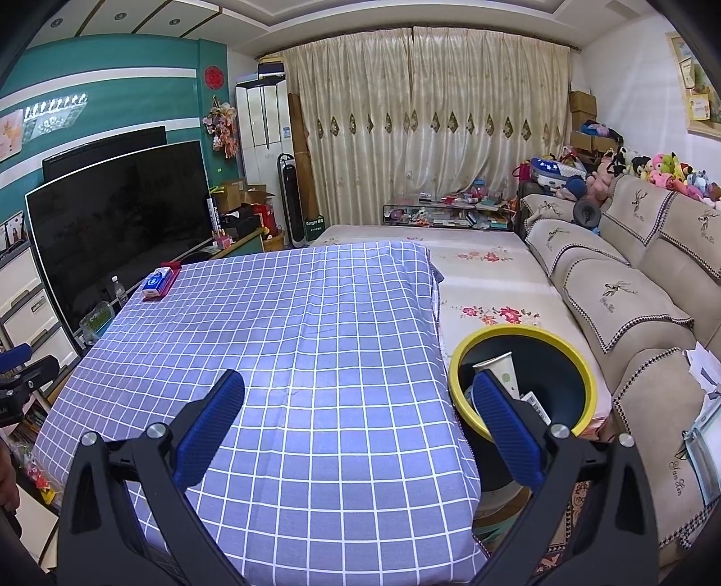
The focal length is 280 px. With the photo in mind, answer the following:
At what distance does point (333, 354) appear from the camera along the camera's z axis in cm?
32.5

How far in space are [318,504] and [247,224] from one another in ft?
7.231

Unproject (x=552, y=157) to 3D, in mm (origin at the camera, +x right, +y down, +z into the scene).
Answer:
(1825, -1294, 1877)

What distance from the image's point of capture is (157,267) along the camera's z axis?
1.500 meters

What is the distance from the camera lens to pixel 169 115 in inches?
56.85

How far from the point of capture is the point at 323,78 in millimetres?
2185

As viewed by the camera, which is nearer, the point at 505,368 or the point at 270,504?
the point at 270,504

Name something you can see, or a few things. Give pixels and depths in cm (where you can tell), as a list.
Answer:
- bin (581, 361): 30.5 cm
- paper cup (498, 368)

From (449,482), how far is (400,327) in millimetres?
211

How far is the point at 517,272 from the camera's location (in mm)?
1520

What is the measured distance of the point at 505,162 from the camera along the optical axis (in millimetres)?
2224

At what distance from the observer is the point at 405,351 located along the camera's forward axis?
1.050ft

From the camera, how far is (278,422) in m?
0.244

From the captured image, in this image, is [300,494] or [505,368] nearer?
[300,494]

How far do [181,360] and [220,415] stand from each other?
12.45 inches

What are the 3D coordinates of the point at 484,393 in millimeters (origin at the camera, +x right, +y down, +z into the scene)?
(49, 38, 96)

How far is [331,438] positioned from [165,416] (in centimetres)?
19.9

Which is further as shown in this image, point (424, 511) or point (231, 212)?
point (231, 212)
